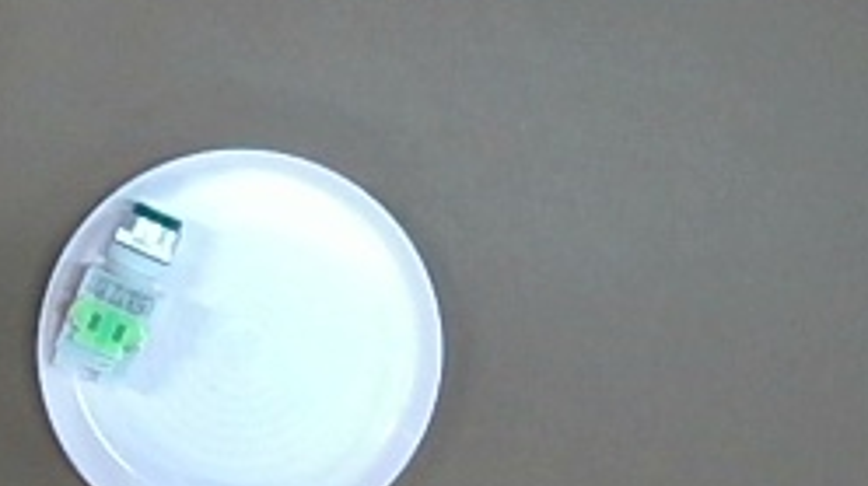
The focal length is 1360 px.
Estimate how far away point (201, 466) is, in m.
0.639
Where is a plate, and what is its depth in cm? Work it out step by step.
Pixel: (278, 396)
Edges: (40, 351), (439, 351)
Size in the image = 439 - 40 = 399 px
True size ~ 18.4 cm
Depth = focal length * true size / size in the image = 1360 * 18.4 / 399 = 62.7 cm
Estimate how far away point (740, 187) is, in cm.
63.5
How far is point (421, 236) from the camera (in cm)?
63.3
